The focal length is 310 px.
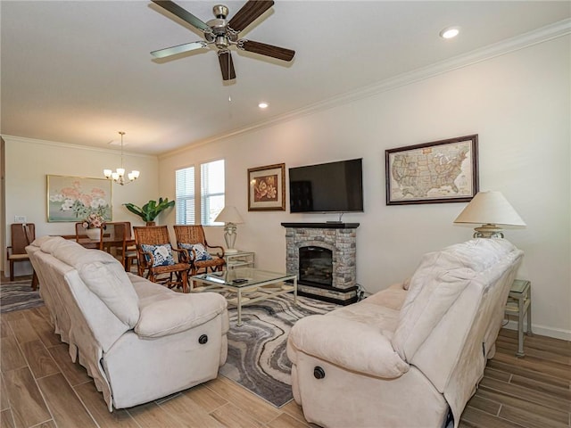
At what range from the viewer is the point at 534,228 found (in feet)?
9.45

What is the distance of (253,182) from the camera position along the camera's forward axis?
18.1 ft

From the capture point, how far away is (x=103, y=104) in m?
4.44

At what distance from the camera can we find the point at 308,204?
180 inches

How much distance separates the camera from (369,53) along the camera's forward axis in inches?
123

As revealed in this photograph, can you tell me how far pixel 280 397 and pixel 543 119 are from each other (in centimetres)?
323

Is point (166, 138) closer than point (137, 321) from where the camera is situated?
No

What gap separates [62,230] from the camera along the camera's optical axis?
21.5 feet

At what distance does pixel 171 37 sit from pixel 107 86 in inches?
59.5

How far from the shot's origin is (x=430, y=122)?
3.50m

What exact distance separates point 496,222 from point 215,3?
2.78 m

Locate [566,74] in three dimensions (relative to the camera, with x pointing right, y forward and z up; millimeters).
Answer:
(2450, 2727, 1219)

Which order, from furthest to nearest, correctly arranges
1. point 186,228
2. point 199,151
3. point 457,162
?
point 199,151 → point 186,228 → point 457,162

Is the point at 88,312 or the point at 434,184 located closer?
the point at 88,312

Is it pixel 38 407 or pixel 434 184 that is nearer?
pixel 38 407

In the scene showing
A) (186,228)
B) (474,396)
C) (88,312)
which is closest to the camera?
(88,312)

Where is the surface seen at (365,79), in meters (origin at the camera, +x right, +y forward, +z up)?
(0.96, 3.76, 1.62)

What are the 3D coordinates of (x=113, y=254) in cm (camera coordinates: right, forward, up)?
(-281, 510, -66)

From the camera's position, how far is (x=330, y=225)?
162 inches

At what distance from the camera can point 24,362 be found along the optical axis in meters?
2.47

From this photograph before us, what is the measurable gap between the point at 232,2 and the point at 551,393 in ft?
11.4

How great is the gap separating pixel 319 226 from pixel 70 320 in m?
2.92

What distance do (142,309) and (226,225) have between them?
3835 mm
